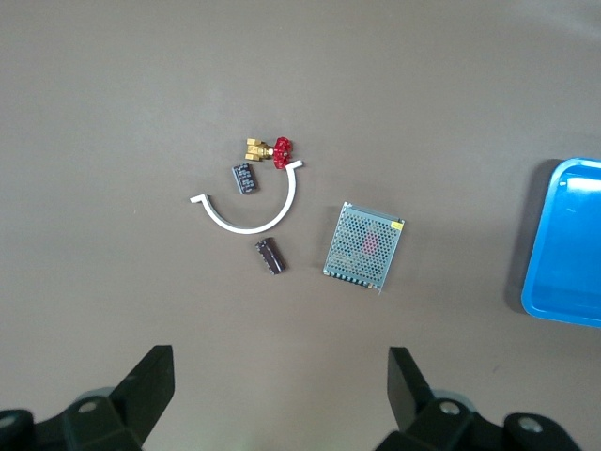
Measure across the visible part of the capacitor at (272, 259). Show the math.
Physical size ≈ 6.4 cm
Opposite edges: (262, 239), (279, 272)
Apparent size = √((279 - 262)² + (272 - 239)²) = 37 px
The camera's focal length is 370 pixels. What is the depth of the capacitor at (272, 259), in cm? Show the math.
Distance = focal length · physical size / apparent size = 370 · 6.4 / 37 = 64.0 cm
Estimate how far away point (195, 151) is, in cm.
62.6
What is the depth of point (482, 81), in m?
0.578
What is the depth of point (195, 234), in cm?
64.6
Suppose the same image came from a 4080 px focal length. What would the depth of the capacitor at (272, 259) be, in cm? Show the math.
Distance = focal length · physical size / apparent size = 4080 · 6.4 / 37 = 705.7 cm
